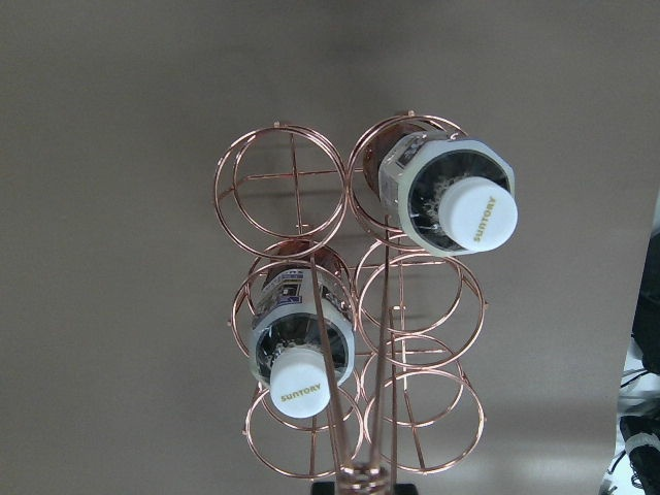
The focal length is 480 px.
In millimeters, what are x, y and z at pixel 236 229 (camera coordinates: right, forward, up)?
(-89, 456, 20)

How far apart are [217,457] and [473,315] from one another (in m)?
0.316

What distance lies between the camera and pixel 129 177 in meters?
0.442

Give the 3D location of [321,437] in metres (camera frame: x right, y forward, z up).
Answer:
(-0.010, 0.515, -0.201)

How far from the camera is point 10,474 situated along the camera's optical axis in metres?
0.532

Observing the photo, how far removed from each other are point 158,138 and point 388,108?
8.19 inches

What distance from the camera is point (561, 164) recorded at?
437 millimetres

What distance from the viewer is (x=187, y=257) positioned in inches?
18.23

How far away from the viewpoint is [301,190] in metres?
0.445

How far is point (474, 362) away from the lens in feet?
1.617

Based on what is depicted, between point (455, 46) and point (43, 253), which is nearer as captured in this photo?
point (455, 46)

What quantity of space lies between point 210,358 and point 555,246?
0.358 m

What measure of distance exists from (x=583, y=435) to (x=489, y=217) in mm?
416

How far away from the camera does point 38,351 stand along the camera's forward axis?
490mm

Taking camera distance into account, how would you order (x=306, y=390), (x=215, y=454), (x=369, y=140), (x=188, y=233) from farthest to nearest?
(x=215, y=454) → (x=188, y=233) → (x=369, y=140) → (x=306, y=390)

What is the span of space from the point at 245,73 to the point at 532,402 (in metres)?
0.435

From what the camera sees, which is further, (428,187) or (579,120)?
(579,120)

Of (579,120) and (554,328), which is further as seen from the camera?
(554,328)

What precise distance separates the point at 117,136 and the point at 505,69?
34.9 centimetres

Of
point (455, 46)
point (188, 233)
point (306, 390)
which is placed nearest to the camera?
point (306, 390)

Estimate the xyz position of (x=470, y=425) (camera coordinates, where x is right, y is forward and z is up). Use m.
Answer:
(0.150, 0.514, -0.188)

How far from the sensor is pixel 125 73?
16.43 inches

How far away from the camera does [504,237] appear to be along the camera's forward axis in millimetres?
226
